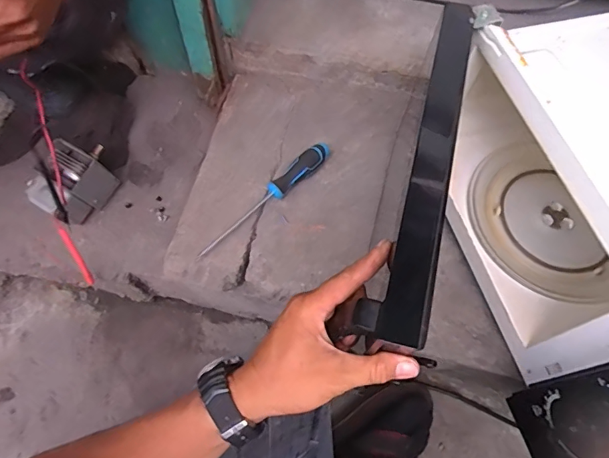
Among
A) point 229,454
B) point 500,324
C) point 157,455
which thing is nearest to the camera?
point 157,455

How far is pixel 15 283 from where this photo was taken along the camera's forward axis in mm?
807

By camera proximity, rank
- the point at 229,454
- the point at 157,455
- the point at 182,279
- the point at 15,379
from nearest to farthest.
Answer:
the point at 157,455 → the point at 229,454 → the point at 182,279 → the point at 15,379

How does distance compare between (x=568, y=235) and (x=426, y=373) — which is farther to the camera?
(x=426, y=373)

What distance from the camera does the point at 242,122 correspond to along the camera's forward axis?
0.763 metres

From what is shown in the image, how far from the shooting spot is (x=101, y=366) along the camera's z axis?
76.9cm

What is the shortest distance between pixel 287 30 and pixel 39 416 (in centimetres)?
76.7

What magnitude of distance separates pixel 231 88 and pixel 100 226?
0.321 m

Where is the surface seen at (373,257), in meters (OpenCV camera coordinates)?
(0.055, 0.023, 0.357)

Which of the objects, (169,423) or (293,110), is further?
(293,110)

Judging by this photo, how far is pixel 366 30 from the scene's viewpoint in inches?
29.69

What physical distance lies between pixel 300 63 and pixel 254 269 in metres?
0.367

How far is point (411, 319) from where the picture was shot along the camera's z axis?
0.309 meters

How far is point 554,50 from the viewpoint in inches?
19.14

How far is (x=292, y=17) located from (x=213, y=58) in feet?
0.599

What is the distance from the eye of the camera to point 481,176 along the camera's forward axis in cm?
61.9

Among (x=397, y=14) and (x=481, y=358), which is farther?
(x=397, y=14)

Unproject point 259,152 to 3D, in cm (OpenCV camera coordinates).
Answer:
(-7.3, -12.5, 72.5)

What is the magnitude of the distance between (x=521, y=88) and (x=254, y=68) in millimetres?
508

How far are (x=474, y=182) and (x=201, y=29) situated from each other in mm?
446

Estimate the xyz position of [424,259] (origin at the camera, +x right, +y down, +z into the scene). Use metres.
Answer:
(0.088, 0.023, 0.326)

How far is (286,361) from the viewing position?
33.7 cm

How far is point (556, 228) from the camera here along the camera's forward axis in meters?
0.598
